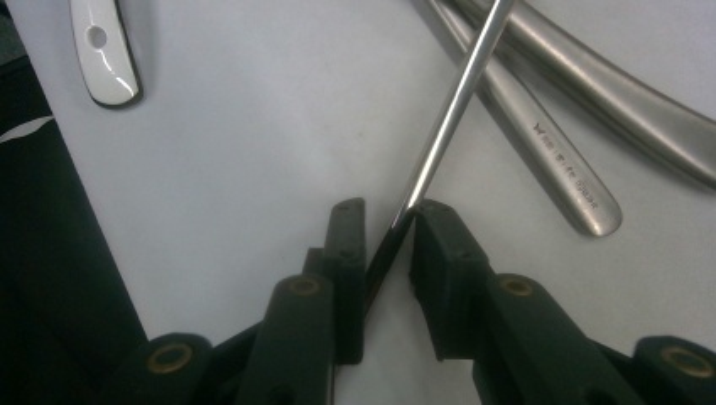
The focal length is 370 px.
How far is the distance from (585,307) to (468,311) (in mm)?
58

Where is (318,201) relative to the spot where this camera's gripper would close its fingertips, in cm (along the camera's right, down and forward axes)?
(-2.1, -0.7, 0.2)

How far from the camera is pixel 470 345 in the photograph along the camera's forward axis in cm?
7.3

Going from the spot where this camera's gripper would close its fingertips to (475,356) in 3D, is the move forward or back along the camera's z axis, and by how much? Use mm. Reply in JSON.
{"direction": "back", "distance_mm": 40}

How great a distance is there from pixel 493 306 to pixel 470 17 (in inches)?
3.49

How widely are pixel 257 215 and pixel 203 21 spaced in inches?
2.67

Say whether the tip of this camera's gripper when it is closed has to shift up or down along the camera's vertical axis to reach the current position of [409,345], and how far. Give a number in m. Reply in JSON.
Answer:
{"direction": "down", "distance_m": 0.036}

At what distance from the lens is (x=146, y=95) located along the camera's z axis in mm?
121

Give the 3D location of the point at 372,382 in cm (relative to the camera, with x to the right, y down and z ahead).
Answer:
(0.4, 5.3, 10.8)

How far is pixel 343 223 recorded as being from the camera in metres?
0.083

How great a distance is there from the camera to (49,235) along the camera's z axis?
7.11 inches

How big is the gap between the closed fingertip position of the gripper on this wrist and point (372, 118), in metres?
0.033

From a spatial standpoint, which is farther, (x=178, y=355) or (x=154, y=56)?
(x=154, y=56)

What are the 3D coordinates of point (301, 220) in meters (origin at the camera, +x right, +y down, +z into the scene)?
(-0.017, 0.005, 0.114)

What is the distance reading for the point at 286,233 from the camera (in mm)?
114

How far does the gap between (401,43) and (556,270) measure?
0.085m

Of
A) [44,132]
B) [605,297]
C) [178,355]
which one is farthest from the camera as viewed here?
[44,132]

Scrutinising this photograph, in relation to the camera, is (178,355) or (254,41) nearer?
(178,355)

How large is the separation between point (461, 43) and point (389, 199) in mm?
54

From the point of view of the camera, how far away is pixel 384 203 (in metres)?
0.113

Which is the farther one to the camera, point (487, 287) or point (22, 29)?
point (22, 29)

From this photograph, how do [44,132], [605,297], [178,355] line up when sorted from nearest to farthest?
[178,355] → [605,297] → [44,132]

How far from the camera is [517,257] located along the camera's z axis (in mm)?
109

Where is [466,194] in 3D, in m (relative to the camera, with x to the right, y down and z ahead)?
(0.033, -0.002, 0.111)

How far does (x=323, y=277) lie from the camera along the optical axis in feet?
0.233

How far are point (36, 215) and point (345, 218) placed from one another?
18.6 centimetres

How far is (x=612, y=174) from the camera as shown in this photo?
0.360ft
